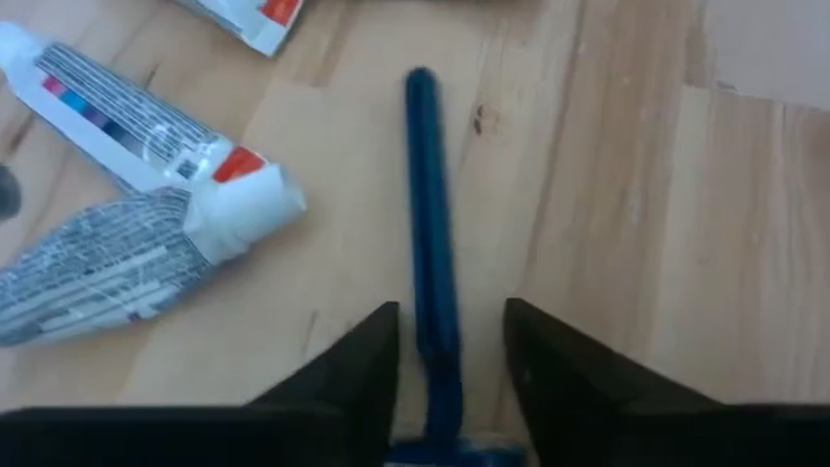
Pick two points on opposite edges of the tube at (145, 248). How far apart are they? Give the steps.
True size ≈ 3.2 cm
Edge pixels: (131, 194), (162, 311)
Apparent size = √((162 - 131)² + (311 - 194)²) = 121 px
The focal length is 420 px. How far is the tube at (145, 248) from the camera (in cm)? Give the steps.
Depth = focal length · true size / apparent size = 420 · 3.2 / 121 = 11.1 cm
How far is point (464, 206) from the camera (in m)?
0.122
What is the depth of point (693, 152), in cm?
12.1
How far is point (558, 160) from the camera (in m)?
0.124
